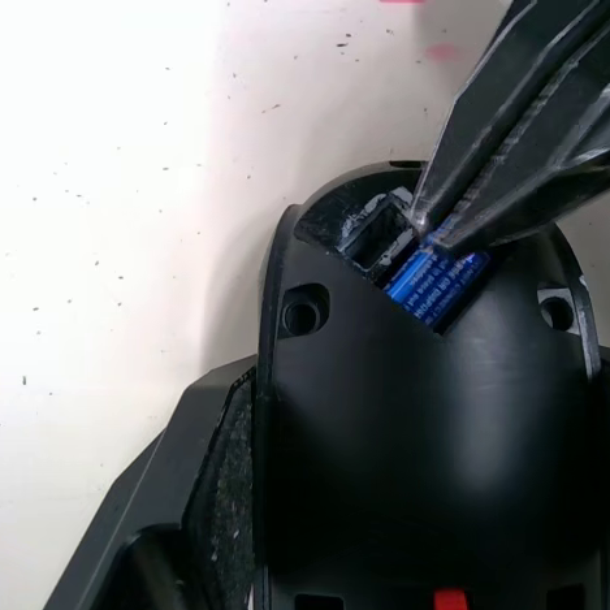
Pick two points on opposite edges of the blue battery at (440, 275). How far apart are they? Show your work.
Actual size ≈ 1.0 cm
Opposite edges: (414, 253), (464, 295)
Size in the image = sqrt((464 - 414)^2 + (295 - 253)^2) = 65 px
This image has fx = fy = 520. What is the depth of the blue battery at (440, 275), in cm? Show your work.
Depth = focal length * actual size / size in the image = 520 * 1.0 / 65 = 8.0 cm
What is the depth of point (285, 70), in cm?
12.6
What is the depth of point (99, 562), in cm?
5.4
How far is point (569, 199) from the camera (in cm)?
7.5
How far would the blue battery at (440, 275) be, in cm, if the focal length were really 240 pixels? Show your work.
Depth = focal length * actual size / size in the image = 240 * 1.0 / 65 = 3.7 cm
